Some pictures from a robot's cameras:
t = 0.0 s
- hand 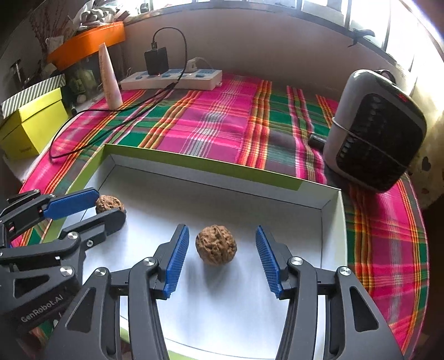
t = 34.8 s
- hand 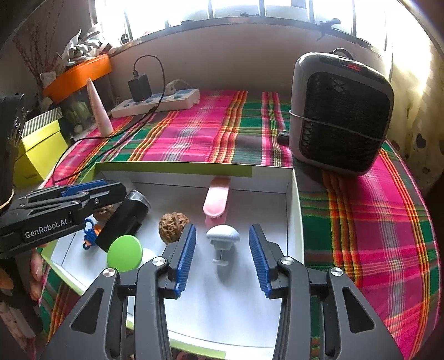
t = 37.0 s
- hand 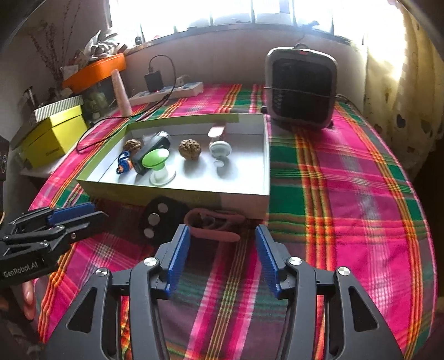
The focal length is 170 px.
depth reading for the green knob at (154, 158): 18.2 cm
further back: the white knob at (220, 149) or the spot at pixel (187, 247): The white knob at (220, 149)
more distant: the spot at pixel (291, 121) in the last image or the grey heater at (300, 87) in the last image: The spot at pixel (291, 121) in the last image
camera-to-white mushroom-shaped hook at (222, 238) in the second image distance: 12.1 cm
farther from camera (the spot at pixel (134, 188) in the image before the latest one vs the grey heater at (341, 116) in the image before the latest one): The spot at pixel (134, 188) in the image before the latest one
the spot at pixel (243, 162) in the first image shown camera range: 18.4 cm
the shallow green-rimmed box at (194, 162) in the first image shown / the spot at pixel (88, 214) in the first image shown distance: 12.9 cm
